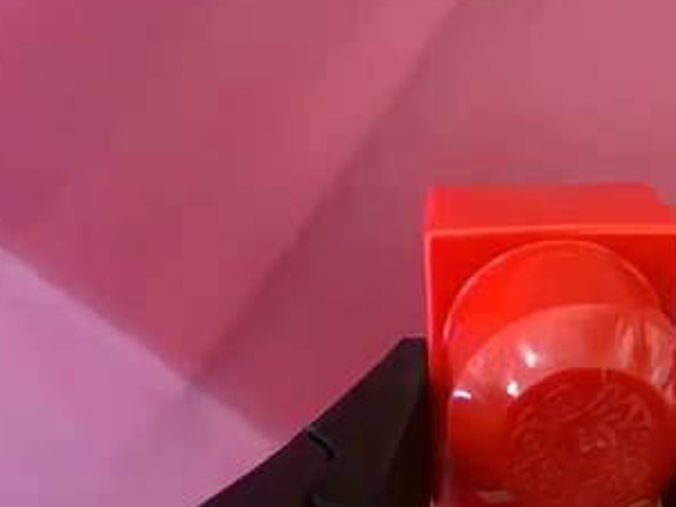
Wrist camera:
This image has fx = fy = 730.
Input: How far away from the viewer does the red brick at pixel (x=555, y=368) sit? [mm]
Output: Roughly 67 mm
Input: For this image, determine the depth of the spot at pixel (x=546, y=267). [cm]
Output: Roughly 7.8 cm
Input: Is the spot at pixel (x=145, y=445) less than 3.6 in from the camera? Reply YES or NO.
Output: NO
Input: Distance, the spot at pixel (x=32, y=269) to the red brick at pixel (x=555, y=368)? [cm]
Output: Roughly 10.8 cm
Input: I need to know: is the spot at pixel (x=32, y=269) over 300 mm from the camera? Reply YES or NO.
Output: NO
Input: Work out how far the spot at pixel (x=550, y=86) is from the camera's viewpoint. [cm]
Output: Roughly 12.7 cm
